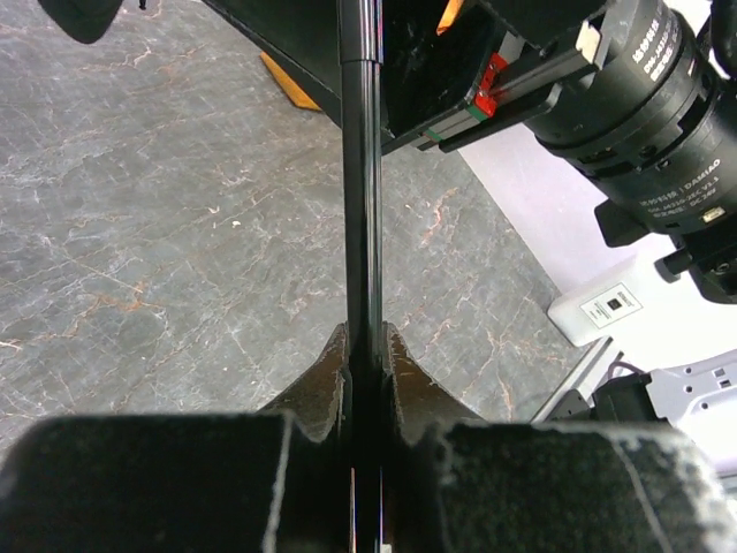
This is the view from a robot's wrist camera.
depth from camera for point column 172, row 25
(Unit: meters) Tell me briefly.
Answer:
Point column 172, row 25 is at a depth of 0.558 m.
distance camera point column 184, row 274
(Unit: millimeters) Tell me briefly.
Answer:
Measured from the camera, point column 184, row 274 is 397 mm away.
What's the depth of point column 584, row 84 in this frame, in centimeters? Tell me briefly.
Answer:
From where the picture was taken, point column 584, row 84 is about 13.2 cm away.
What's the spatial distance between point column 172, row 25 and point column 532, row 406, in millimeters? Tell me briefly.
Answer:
Taking depth into account, point column 172, row 25 and point column 532, row 406 are 660 mm apart.
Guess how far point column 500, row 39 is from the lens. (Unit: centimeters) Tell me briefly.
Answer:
Point column 500, row 39 sits 14.0 cm from the camera.
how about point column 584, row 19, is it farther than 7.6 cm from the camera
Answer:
yes
